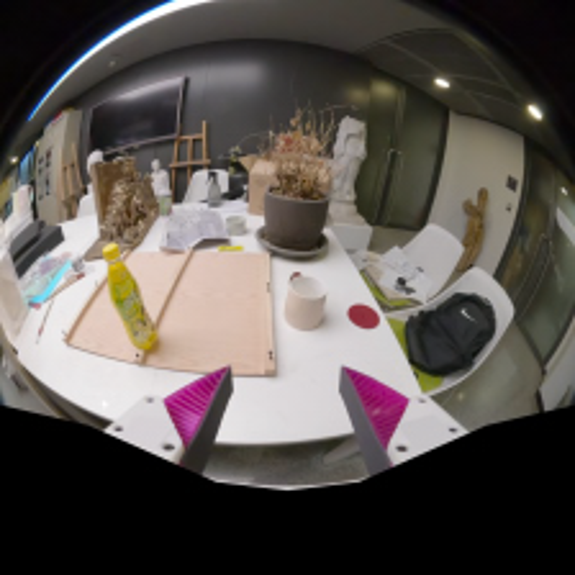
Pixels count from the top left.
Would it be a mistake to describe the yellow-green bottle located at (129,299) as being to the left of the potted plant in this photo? No.
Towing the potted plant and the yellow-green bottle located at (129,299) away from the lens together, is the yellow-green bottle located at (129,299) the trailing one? Yes.
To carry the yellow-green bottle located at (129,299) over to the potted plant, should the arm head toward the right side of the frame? Yes.
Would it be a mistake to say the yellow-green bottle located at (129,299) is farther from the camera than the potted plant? Yes.
